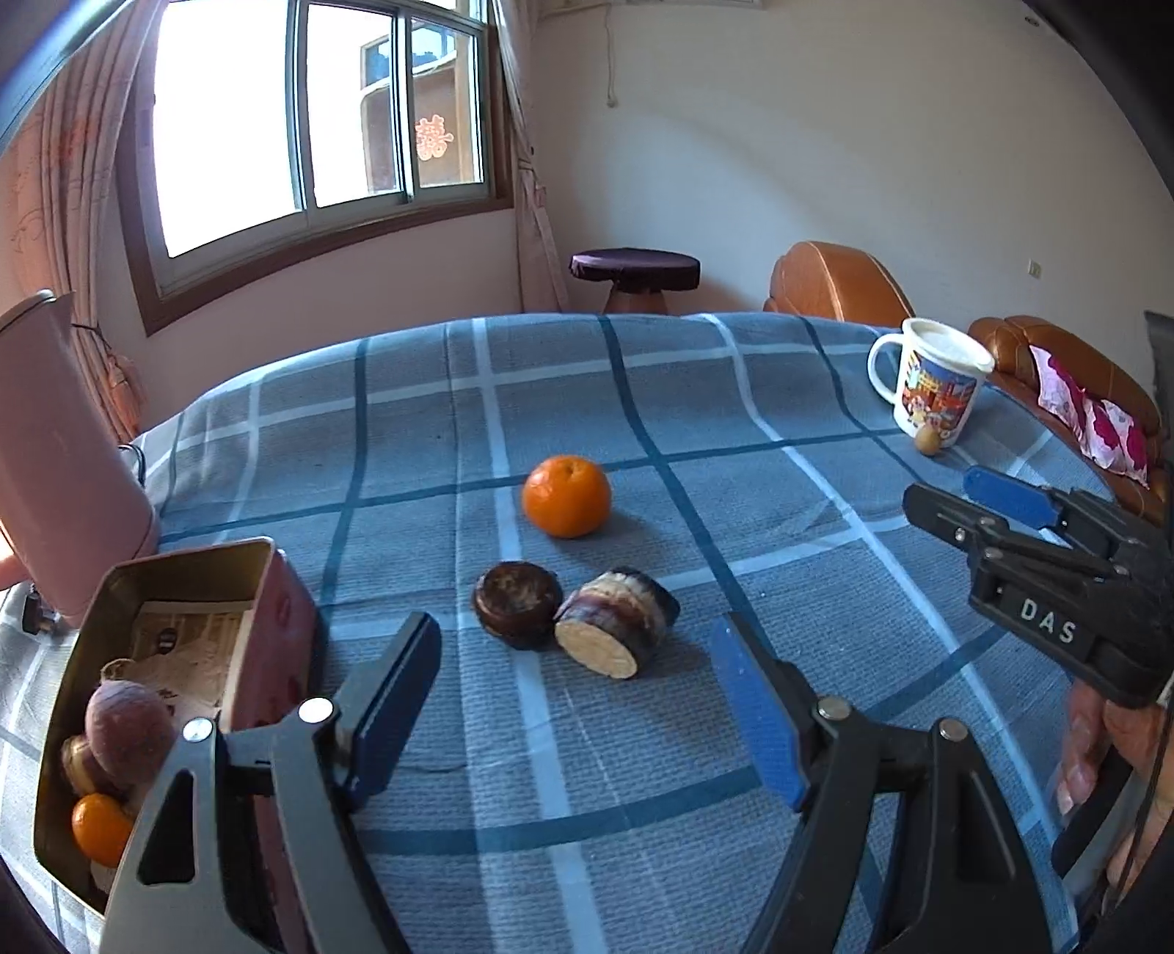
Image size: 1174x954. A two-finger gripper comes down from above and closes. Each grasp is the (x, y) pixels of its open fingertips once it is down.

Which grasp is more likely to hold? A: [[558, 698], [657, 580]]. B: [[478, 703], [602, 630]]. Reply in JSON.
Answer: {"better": "A", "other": "finger_hits_object"}

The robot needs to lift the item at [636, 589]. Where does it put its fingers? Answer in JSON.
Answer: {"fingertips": [[565, 574], [719, 664]]}

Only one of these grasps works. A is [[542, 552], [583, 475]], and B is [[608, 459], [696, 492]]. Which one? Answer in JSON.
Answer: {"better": "A", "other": "misses"}

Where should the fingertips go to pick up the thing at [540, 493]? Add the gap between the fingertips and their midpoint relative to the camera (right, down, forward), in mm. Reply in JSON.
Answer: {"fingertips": [[521, 484], [624, 542]], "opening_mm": 76, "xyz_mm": [-3, 4, 249]}

